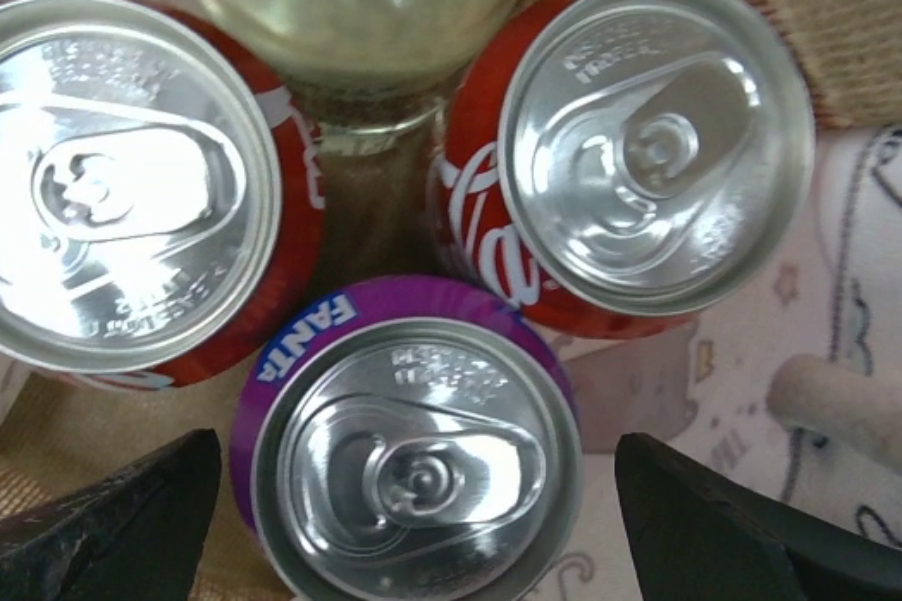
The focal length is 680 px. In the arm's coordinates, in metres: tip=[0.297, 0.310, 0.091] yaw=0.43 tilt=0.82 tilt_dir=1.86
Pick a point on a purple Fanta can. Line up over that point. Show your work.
Purple Fanta can: pixel (410, 479)
Where the gripper would land: (418, 446)
Offset right in the image ≈ -0.007 m
Offset up in the image ≈ 0.002 m
Image right, in the arm's axes = (cos(yaw), sin(yaw)) = (cos(0.43), sin(0.43)) = (0.909, 0.417)
Image up, in the arm's axes = (-sin(yaw), cos(yaw)) = (-0.417, 0.909)
Move = offset right × image right + offset up × image up = -0.007 × (0.909, 0.417) + 0.002 × (-0.417, 0.909) = (-0.007, -0.001) m
New position = tip + move = (0.297, 0.310) + (-0.007, -0.001) = (0.290, 0.309) m
Distance to move = √((-0.007)² + (-0.001)²) = 0.007 m
Lined up to begin with (within 0.02 m)? 0.007 < 0.02, so yes
